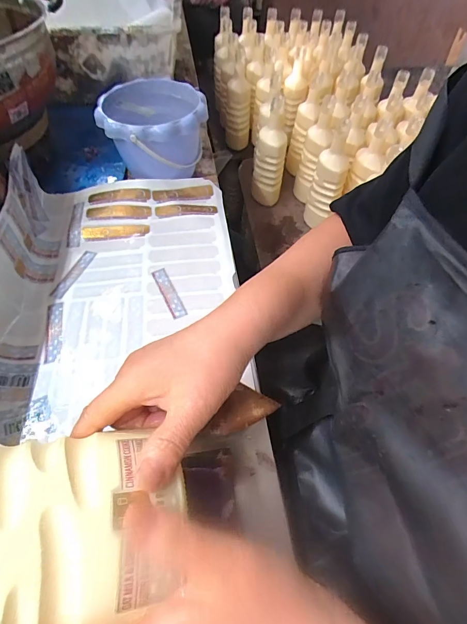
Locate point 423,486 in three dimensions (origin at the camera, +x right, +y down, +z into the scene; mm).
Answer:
(100, 92, 184)

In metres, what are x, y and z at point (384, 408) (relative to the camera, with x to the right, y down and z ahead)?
(0.089, 0.057, 0.207)

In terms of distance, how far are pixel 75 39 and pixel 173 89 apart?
8.66 inches

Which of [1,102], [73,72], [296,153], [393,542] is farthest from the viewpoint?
[296,153]

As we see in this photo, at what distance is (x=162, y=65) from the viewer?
2.021ft

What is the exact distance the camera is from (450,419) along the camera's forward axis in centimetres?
17.4

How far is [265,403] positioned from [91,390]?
0.204 metres

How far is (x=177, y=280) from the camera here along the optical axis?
0.444 metres

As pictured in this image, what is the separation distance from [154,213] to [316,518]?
1.404 feet

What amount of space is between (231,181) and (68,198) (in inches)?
31.21

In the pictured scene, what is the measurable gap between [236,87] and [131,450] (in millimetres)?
1109

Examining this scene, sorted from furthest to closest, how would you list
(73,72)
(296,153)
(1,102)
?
(296,153) > (73,72) > (1,102)

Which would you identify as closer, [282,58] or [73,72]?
[73,72]

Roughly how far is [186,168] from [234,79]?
0.658 m

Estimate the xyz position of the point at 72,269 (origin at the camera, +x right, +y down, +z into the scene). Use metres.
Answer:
(-0.210, -0.056, 0.456)

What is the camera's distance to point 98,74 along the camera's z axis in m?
0.645

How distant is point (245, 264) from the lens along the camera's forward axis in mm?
1156

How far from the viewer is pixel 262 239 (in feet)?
2.925

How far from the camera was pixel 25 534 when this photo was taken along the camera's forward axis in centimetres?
16.8

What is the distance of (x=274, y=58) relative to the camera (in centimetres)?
100.8

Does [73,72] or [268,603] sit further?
[73,72]

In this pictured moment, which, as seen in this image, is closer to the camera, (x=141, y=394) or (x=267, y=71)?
(x=141, y=394)

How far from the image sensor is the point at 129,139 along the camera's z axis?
0.462 meters
